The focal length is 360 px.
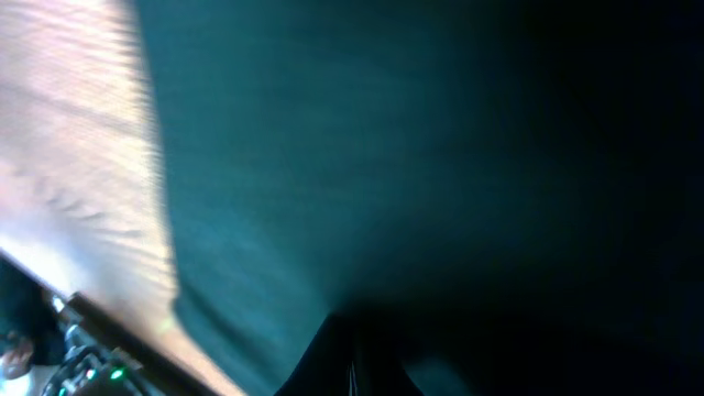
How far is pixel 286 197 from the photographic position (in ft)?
0.478

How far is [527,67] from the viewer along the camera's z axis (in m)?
0.085

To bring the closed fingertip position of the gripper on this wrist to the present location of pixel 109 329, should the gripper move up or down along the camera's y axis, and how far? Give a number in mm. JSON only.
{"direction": "down", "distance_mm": 124}

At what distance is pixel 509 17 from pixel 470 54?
0.038ft

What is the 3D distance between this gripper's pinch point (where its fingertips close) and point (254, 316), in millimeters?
131

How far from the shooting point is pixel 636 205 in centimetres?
8.5

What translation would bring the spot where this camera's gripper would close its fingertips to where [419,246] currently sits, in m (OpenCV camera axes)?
(0.024, -0.018, 0.026)

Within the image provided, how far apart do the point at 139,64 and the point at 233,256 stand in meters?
0.103

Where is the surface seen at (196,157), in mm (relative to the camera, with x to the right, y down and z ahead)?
(-73, -19, 171)

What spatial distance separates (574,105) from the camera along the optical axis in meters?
0.084

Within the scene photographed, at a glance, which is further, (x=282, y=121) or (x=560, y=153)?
(x=282, y=121)

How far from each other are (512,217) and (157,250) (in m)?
0.241

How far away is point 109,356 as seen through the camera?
15.32 inches

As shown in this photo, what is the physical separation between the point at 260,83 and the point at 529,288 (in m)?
0.114

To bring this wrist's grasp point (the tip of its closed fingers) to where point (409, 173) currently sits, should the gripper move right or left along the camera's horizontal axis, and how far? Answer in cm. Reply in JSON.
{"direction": "right", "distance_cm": 1.9}

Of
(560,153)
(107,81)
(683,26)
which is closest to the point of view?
(683,26)

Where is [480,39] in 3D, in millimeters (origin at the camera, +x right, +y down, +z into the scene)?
(32, -39, 87)

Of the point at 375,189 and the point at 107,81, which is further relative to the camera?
the point at 107,81

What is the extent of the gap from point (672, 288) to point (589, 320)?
0.075 ft

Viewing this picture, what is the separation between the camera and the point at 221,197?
0.568 feet

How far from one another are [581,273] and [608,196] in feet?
0.081

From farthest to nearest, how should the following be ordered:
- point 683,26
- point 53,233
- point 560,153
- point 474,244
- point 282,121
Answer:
point 53,233 → point 282,121 → point 474,244 → point 560,153 → point 683,26

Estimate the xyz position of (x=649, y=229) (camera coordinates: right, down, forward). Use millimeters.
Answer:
(73, 8, 86)

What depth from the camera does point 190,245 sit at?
0.219 metres

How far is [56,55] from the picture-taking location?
0.195m

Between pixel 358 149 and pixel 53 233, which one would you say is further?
pixel 53 233

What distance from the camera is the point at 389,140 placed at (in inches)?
4.36
